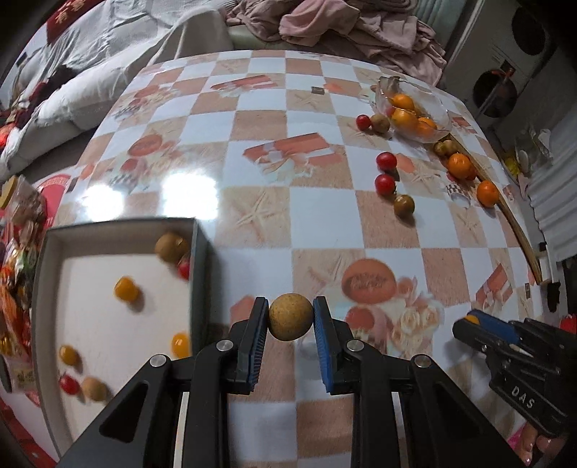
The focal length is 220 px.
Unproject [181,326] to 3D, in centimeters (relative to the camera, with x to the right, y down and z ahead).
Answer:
(-8.7, 6.4, 15.4)

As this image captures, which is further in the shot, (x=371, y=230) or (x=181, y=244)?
(x=371, y=230)

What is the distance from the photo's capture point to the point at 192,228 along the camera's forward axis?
161mm

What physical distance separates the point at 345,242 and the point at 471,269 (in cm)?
16.7

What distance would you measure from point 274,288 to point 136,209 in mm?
165

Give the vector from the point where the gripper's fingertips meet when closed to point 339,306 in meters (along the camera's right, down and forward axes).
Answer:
(0.040, 0.015, 0.044)

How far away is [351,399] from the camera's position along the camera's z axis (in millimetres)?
148

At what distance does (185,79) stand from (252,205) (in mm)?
311

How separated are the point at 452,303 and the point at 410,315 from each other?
2.37 inches

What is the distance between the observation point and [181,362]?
7.1 cm

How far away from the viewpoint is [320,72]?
30.8cm

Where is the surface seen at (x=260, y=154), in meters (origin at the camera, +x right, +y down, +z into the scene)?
(-0.032, -0.098, 0.223)

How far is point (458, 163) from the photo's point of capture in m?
0.227

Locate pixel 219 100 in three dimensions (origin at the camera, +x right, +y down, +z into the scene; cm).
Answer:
(-10.2, -20.8, 25.6)

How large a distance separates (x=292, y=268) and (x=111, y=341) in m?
0.181

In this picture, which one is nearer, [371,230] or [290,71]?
[371,230]

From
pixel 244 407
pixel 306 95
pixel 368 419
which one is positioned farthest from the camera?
pixel 306 95

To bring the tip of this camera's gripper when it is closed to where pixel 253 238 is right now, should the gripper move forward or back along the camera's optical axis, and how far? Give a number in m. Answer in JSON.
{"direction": "forward", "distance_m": 0.059}

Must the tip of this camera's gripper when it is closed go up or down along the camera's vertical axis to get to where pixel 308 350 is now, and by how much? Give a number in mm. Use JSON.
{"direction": "down", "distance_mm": 47}

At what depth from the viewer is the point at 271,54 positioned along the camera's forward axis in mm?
314

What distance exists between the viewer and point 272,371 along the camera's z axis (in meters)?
0.153

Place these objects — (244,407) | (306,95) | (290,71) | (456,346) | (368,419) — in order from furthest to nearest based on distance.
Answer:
(290,71) → (306,95) → (456,346) → (244,407) → (368,419)

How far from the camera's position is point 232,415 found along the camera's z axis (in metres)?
0.135

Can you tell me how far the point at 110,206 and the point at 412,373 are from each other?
291 mm

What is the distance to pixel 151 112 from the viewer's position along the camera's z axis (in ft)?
0.804

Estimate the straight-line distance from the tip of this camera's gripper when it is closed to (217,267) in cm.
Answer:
7.9

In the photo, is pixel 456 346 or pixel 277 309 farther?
pixel 456 346
